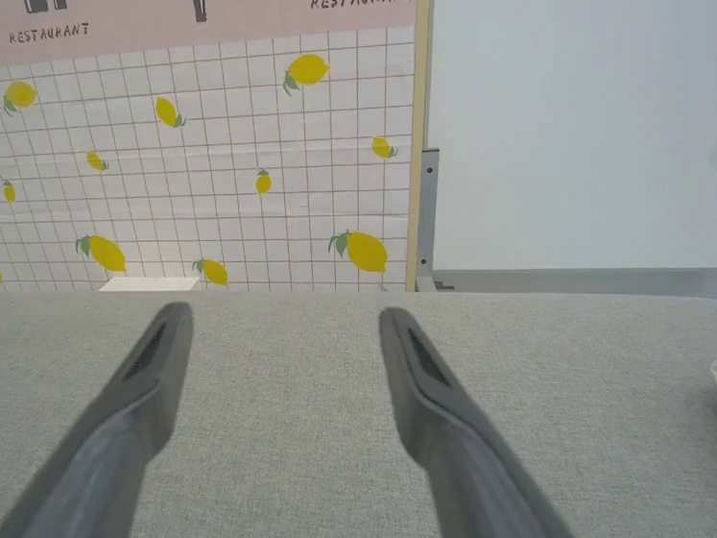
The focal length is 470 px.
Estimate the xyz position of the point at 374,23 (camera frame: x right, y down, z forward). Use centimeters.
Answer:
(2.6, -41.5, 81.6)

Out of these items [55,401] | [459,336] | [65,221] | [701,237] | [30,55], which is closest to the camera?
[55,401]

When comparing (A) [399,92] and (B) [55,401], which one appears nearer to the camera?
(B) [55,401]

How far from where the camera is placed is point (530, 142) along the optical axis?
107.4 cm

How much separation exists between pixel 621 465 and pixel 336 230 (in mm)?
736

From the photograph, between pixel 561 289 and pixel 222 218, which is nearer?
pixel 222 218

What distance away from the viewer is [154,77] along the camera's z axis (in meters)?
0.847

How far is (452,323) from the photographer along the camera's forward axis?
427 millimetres

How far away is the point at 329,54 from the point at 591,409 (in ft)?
2.356

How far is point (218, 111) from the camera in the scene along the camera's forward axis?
2.873ft

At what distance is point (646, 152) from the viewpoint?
1.081m

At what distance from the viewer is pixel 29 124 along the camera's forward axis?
0.883m

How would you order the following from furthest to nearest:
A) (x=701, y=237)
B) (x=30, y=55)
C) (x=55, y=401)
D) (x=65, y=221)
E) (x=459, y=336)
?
1. (x=701, y=237)
2. (x=65, y=221)
3. (x=30, y=55)
4. (x=459, y=336)
5. (x=55, y=401)

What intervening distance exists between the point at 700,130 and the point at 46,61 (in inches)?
51.66

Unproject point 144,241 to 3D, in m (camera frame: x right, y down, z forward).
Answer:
(-0.476, -0.062, 0.993)

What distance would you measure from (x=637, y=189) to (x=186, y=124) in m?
0.953

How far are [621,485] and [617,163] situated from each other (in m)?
0.972

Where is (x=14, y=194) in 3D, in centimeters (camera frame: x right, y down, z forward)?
(-77.6, -17.2, 94.8)

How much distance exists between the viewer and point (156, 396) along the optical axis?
0.263ft

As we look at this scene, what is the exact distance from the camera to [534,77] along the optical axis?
3.347ft

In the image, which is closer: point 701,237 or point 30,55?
point 30,55

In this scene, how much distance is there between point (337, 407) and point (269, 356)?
0.081m

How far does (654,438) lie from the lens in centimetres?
30.4
